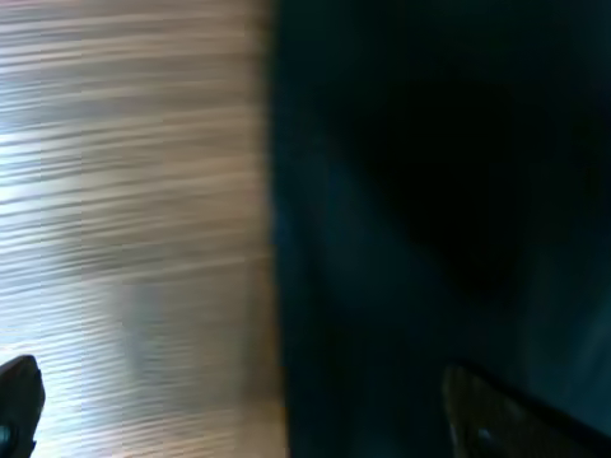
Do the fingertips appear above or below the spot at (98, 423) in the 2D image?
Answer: In the 2D image, the fingertips are above the spot at (98, 423).
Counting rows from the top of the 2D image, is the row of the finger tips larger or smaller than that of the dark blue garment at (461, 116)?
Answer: The row number is larger for the finger tips.
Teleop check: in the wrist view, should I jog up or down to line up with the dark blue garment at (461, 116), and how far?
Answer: Around 4.8 centimetres up, I think.
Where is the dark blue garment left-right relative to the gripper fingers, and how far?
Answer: Something like 6.8 centimetres right.
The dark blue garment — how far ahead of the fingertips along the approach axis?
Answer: Something like 6.0 centimetres.
